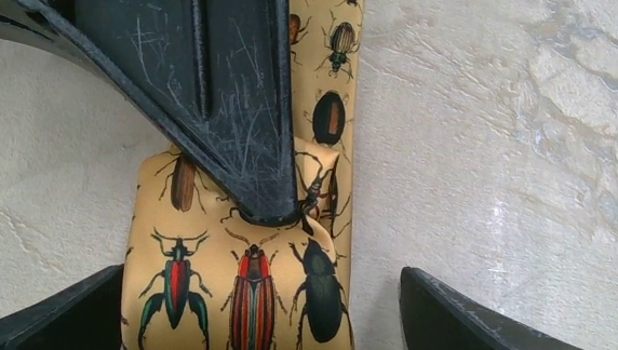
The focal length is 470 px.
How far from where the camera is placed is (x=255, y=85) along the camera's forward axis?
0.121m

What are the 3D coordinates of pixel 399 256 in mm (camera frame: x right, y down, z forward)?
(31, 28, 159)

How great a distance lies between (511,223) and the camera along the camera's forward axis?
6.46 inches

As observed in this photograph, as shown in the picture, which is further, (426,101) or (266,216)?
(426,101)

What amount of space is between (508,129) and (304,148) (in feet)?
0.303

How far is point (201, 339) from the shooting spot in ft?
0.356

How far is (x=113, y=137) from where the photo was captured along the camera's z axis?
181mm

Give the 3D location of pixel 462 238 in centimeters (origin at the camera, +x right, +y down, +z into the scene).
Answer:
(5.3, 2.2, 16.2)

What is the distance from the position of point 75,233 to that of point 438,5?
6.84 inches

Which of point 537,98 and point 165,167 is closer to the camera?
point 165,167

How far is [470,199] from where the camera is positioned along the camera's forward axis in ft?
0.552

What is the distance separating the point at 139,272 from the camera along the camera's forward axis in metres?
0.110

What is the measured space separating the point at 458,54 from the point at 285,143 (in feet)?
0.359

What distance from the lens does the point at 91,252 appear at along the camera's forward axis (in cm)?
16.1

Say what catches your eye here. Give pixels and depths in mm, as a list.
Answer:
- roll (239, 308): 110 mm

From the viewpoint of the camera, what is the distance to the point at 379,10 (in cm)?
20.6

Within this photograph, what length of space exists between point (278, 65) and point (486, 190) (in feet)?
0.306
